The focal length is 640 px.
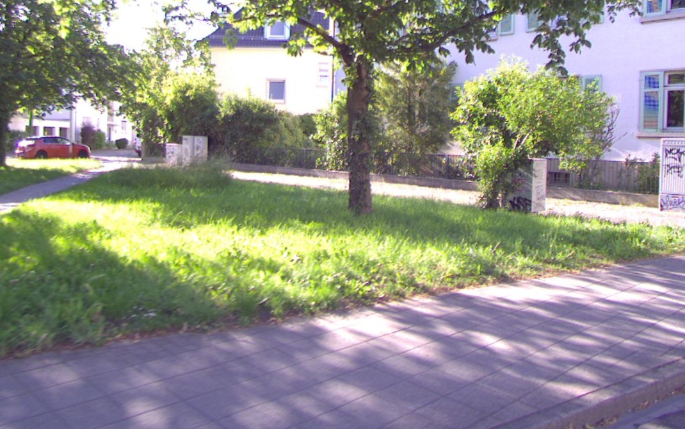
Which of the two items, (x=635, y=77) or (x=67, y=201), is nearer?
(x=67, y=201)

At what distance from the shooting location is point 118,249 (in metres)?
6.96

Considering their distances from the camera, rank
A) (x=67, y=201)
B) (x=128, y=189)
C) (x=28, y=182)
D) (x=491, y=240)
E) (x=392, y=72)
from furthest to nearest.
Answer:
(x=392, y=72)
(x=28, y=182)
(x=128, y=189)
(x=67, y=201)
(x=491, y=240)

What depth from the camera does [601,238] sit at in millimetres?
8948

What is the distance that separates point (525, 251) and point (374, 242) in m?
1.97

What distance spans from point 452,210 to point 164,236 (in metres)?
5.63

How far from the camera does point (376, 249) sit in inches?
276

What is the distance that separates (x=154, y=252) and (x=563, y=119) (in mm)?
8149

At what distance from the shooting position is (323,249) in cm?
695

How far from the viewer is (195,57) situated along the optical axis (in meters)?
35.7

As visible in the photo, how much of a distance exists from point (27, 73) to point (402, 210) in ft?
57.0

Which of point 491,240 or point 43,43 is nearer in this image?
point 491,240

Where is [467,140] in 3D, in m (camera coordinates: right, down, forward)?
(3.87, -2.22, 19.85)

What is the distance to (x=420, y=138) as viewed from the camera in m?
23.0

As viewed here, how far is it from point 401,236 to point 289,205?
4.95m

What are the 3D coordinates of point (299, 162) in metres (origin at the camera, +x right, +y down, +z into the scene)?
(-1.77, -2.04, 25.90)

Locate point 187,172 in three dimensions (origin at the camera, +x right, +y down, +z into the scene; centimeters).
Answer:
(-407, -107, 1650)

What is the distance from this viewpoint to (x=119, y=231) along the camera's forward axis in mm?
8266

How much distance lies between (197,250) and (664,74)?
16.6m

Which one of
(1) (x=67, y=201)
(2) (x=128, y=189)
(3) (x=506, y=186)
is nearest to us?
(1) (x=67, y=201)

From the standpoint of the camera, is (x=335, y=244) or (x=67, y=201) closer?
(x=335, y=244)

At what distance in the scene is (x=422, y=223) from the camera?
9.92 metres

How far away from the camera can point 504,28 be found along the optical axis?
2219 cm
